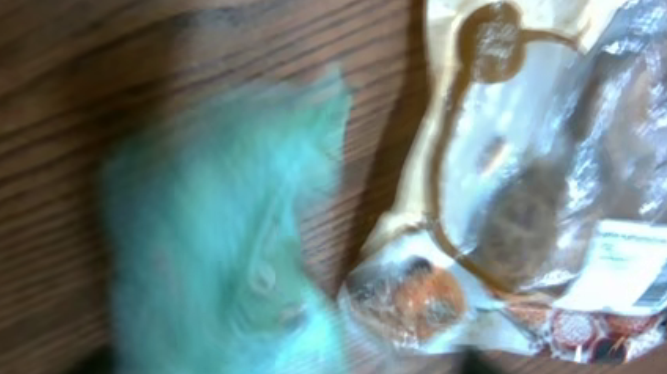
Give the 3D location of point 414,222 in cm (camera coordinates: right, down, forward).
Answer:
(2.9, 1.3, 19.4)

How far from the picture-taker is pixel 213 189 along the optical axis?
16.6 centimetres

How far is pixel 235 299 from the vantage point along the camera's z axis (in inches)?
7.13

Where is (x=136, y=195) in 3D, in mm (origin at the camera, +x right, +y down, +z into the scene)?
(-64, 3, 159)

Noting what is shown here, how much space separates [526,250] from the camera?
20.4 centimetres

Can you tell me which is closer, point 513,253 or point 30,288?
point 30,288

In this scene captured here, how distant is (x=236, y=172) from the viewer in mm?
167

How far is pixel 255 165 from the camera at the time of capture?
16.8cm

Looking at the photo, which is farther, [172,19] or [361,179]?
[361,179]

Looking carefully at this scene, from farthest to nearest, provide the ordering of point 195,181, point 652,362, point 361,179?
point 652,362
point 361,179
point 195,181

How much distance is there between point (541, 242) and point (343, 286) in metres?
0.077

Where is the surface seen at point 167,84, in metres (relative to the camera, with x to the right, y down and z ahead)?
(-0.050, -0.031, 0.151)

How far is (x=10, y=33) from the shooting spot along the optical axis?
132 mm

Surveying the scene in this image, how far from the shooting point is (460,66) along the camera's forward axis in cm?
17.4

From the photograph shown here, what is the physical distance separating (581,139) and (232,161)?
0.123 m

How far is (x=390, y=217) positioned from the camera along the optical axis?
0.634 feet

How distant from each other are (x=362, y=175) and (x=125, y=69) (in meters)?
0.087

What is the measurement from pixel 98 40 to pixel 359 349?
6.01 inches

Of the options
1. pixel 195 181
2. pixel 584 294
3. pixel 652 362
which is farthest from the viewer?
pixel 652 362

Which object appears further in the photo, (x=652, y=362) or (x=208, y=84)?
(x=652, y=362)

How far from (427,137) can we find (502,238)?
52mm

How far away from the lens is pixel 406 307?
0.207 metres

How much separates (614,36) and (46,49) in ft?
0.588
